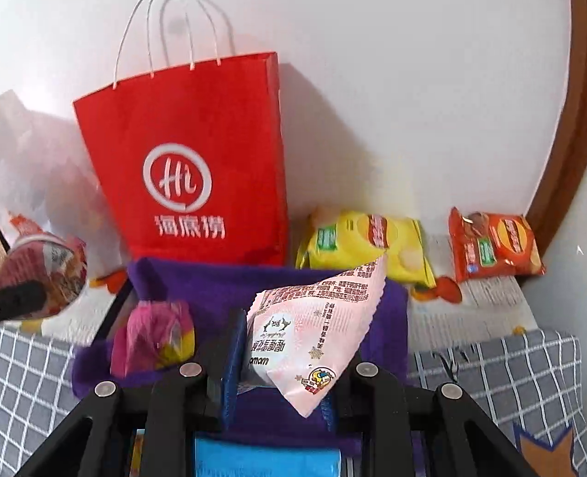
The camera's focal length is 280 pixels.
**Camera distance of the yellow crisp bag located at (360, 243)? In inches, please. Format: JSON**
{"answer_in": 14.5}

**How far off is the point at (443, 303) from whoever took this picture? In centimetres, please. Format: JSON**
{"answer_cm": 34.1}

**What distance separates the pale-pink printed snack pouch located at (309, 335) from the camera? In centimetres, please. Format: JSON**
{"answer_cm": 8.2}

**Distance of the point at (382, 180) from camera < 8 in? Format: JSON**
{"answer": false}

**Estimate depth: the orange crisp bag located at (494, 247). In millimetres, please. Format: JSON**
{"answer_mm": 359}

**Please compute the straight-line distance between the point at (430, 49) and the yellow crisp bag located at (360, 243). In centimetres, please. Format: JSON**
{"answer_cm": 27.5}

